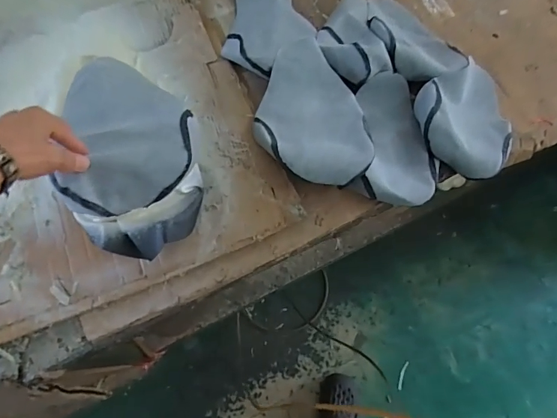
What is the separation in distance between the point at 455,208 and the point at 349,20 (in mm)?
984

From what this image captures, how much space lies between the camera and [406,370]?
1359 millimetres

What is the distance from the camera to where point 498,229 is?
1605 mm

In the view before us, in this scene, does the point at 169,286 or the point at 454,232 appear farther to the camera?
the point at 454,232

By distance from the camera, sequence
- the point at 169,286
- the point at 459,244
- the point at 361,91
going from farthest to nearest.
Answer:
the point at 459,244 > the point at 361,91 > the point at 169,286

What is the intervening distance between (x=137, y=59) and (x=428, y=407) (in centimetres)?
130.5

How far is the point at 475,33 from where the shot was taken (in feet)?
3.202

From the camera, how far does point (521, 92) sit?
93.0 centimetres

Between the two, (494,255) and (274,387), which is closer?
(274,387)

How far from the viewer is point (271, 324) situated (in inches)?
54.64

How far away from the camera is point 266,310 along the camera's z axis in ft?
4.586

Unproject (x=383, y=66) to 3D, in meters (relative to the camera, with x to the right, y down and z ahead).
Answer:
(0.210, -0.285, 0.817)

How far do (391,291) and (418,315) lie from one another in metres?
0.120

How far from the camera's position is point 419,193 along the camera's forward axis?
742mm

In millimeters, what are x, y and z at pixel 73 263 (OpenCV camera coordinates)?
(-336, 90, 670)

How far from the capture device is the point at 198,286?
69.1 cm

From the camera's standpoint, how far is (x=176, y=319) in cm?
122.6

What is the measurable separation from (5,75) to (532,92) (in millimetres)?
1107

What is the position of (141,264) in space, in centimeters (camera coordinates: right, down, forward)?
(-22.5, 9.2, 67.4)

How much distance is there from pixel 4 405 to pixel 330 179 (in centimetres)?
123.8

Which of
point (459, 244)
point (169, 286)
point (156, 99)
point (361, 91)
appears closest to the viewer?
point (156, 99)

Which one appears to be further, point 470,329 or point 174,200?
point 470,329

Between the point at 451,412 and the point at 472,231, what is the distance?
2.144ft
